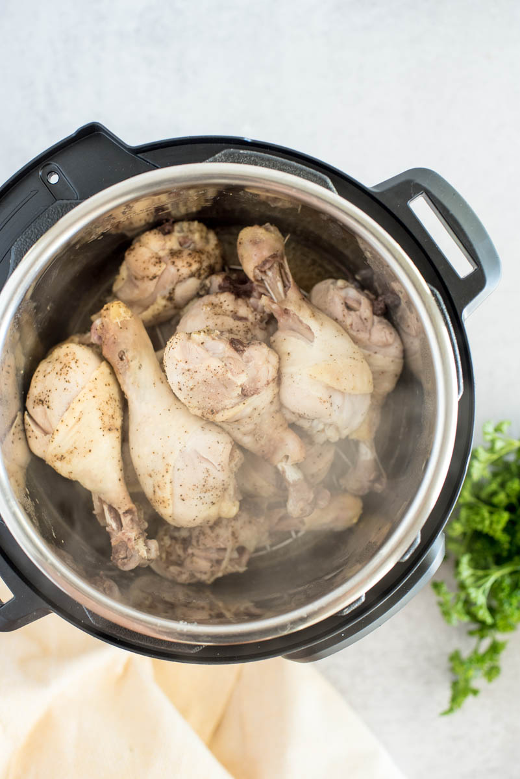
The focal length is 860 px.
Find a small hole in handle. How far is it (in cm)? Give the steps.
Position in the image: (441, 235)
Edge pixels: (415, 197), (469, 274)
Apparent size = √((469 − 415)² + (274 − 197)²) = 94 px
Physical size ≈ 5.9 cm
Distance from the camera = focal length × physical size / apparent size = 860 × 5.9 / 94 = 54.0 cm
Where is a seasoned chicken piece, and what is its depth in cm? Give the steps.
Position in the image: (167, 431)
Edge pixels: (104, 306), (213, 521)
Apparent size = √((213 − 104)² + (521 − 306)²) = 241 px
Physical size ≈ 11.9 cm
Distance from the camera = focal length × physical size / apparent size = 860 × 11.9 / 241 = 42.5 cm
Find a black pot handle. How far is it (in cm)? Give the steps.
Position in the image: (454, 226)
Edge pixels: (403, 174), (489, 293)
Apparent size = √((489 − 403)² + (293 − 174)²) = 147 px
Physical size ≈ 7.0 cm
Distance from the camera = focal length × physical size / apparent size = 860 × 7.0 / 147 = 41.0 cm
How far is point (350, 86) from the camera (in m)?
0.535
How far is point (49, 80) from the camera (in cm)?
53.1
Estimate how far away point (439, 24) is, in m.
0.537
